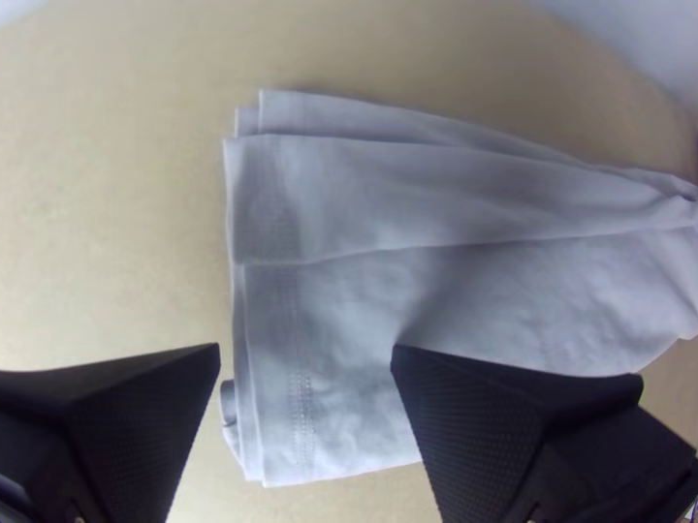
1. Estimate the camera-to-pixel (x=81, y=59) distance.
around 12.2 centimetres
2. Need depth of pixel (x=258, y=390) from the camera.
around 10.5 centimetres
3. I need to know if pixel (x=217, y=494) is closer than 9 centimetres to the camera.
no
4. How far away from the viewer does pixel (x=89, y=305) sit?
around 11.3 centimetres
